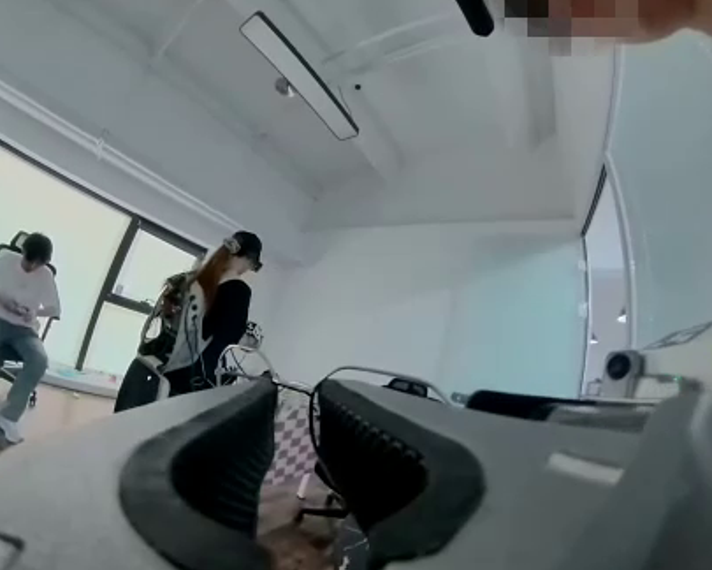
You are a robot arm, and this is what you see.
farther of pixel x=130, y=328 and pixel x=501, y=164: pixel x=501, y=164
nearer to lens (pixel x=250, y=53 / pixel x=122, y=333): pixel x=250, y=53
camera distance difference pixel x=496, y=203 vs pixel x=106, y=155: 1.23 m
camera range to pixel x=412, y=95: 2.30 m
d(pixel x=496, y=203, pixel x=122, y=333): 4.43 m
